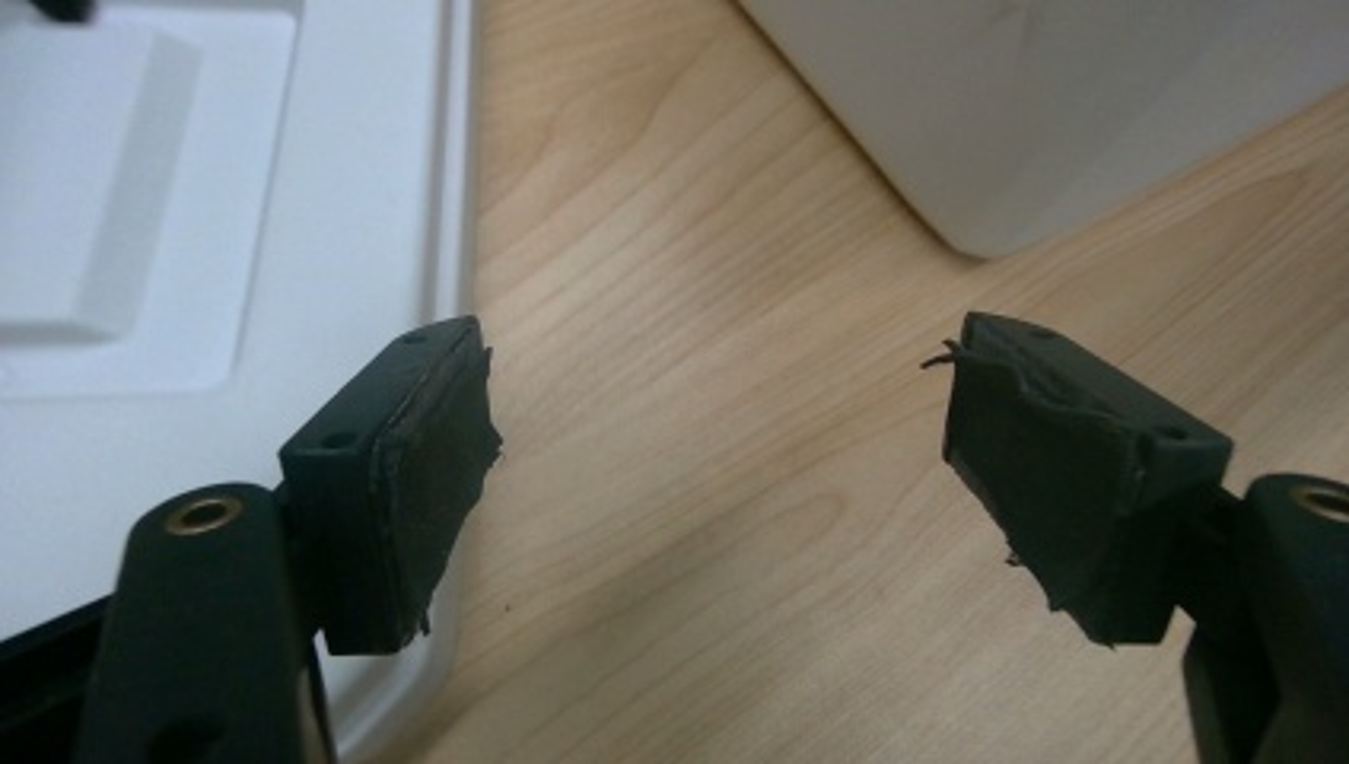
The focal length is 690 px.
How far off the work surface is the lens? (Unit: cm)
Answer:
approx. 14.9 centimeters
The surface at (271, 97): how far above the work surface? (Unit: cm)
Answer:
approx. 1.8 centimeters
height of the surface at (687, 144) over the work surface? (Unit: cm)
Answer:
approx. 0.0 centimeters
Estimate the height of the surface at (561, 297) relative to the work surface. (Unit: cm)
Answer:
approx. 0.0 centimeters
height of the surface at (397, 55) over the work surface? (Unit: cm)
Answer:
approx. 2.3 centimeters
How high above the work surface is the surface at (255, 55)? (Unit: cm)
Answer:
approx. 1.8 centimeters
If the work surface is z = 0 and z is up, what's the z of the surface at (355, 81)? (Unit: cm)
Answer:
approx. 2.4 centimeters
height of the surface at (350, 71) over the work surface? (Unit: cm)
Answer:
approx. 2.3 centimeters
